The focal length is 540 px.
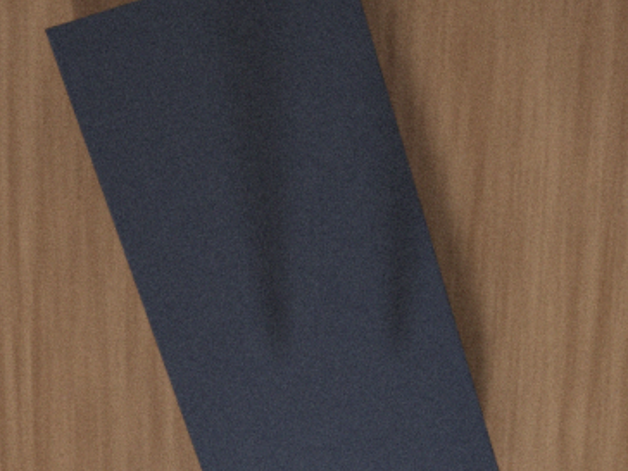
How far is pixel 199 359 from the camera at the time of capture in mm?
145

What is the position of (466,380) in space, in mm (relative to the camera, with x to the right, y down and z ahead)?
(43, 41, 146)

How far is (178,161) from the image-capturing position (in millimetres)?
147

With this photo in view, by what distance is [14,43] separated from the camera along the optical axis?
169 mm

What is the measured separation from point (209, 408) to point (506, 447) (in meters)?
0.097

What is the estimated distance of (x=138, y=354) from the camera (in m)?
0.167

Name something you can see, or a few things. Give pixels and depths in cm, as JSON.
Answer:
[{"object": "box", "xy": [282, 249], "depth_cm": 14.6}]

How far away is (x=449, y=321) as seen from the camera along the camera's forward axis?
146 millimetres

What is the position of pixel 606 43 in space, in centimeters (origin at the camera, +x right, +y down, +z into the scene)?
(9.0, -5.8, 17.2)

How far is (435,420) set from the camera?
0.145 m

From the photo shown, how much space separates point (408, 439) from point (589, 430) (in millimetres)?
68

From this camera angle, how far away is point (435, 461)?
14.5 centimetres

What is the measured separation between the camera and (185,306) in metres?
0.145
